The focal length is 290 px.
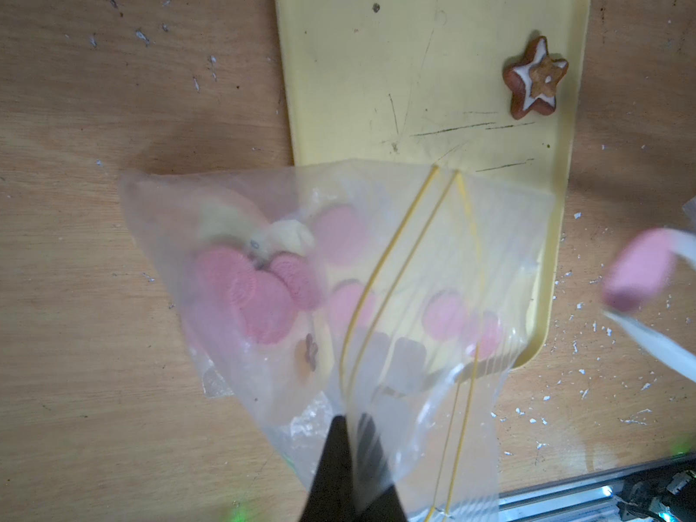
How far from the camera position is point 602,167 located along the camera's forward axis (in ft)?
0.884

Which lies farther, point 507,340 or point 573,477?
point 573,477

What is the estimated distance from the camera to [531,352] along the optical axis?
0.298m

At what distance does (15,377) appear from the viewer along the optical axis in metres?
0.193

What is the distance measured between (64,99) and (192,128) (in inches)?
2.56

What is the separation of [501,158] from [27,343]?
36.2 cm

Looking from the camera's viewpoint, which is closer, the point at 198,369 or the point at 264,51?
the point at 264,51

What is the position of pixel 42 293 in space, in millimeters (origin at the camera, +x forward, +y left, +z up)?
(184, 193, -19)

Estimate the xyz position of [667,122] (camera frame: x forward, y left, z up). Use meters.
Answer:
(0.275, -0.299, 0.122)

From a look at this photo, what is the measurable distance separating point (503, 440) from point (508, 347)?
0.390 feet

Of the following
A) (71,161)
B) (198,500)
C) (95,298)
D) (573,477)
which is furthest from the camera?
(573,477)

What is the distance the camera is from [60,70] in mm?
161

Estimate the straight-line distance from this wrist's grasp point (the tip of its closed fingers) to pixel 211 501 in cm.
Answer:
24.9

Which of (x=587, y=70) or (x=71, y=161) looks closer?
(x=71, y=161)

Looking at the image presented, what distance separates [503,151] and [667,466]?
534mm

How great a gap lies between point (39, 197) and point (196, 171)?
88 millimetres

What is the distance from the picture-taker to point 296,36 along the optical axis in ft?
0.603

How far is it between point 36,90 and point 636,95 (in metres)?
0.437

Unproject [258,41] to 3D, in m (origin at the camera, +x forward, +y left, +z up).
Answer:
(0.180, 0.055, 0.125)

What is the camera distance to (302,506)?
0.283 metres

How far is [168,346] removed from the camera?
0.212m

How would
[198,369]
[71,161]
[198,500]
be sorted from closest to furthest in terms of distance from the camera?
1. [71,161]
2. [198,369]
3. [198,500]

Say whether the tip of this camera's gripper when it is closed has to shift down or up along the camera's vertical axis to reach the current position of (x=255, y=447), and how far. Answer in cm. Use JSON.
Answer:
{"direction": "down", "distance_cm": 10.0}

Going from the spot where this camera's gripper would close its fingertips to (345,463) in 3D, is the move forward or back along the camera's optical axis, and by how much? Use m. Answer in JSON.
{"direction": "back", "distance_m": 0.021}

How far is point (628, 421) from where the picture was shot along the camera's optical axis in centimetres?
38.3

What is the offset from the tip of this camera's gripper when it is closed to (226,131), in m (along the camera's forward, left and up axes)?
(0.093, 0.077, 0.129)

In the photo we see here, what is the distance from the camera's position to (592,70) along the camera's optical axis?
0.795 feet
